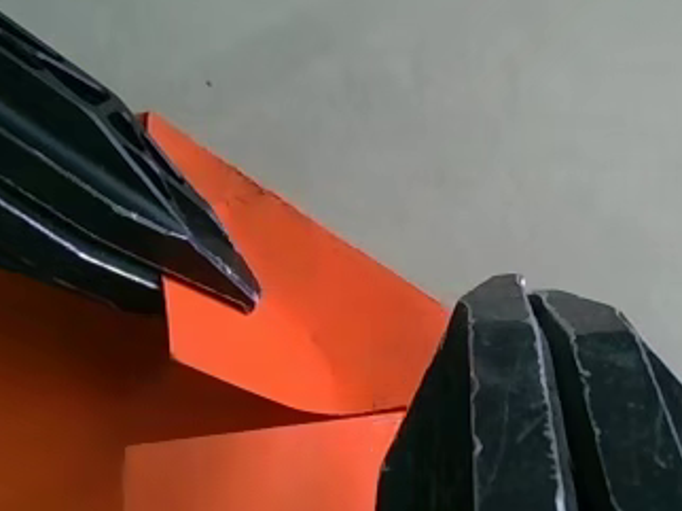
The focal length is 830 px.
Operator: Tell me the distance from the viewpoint to the point at (369, 372). Give it in cm.
Robot: 14 cm.
Operator: Is the point at (579, 480) further back in the scene than the point at (257, 268)? (yes/no)
Robot: No.
Operator: Along the viewing direction, how far away is the point at (280, 132)? Give it in cm.
Robot: 16 cm.
Operator: From the camera, how far is the point at (458, 1)? Give it in cm.
Robot: 18 cm.
Operator: What's the camera's distance to the point at (621, 505)? Give it in cm.
Robot: 6 cm.
Operator: Checking: how far is the point at (130, 308) from my camera right now? Give it in cm.
Robot: 15 cm.
Operator: Measure the straight-line distance from the point at (579, 480) to the point at (280, 132). Give it in cm.
Robot: 11 cm.
